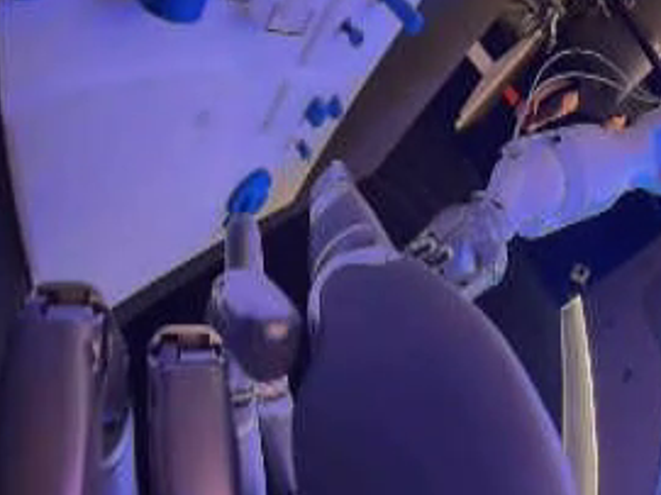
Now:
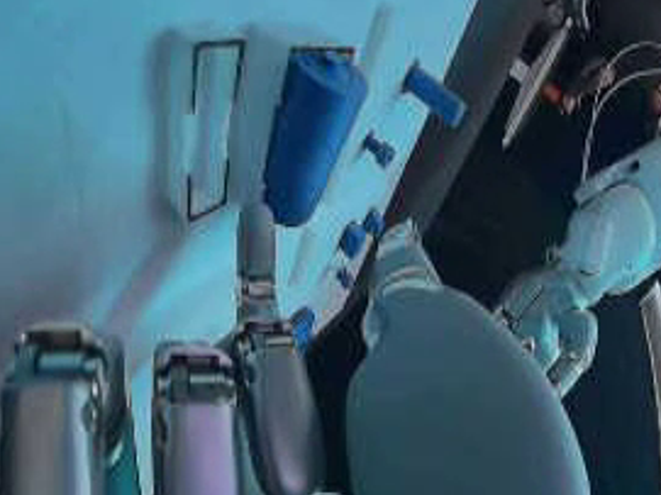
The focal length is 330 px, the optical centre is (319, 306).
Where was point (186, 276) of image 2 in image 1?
[196, 59]
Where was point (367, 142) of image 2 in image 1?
[344, 25]
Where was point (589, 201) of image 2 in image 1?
[512, 155]
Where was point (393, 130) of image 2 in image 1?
[368, 25]
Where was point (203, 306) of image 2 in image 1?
[197, 98]
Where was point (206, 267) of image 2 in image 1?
[211, 60]
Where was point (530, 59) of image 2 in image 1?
[495, 54]
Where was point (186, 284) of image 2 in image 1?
[194, 66]
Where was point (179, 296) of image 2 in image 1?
[186, 74]
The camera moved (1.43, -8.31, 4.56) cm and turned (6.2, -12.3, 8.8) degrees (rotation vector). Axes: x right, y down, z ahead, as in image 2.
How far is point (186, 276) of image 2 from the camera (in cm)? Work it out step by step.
Match in image 1: (196, 59)
Lens distortion: too large to triangulate
Depth ≈ 16.1 cm
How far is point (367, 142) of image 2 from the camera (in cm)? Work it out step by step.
Match in image 1: (344, 25)
Lens distortion: too large to triangulate
Depth ≈ 21.3 cm
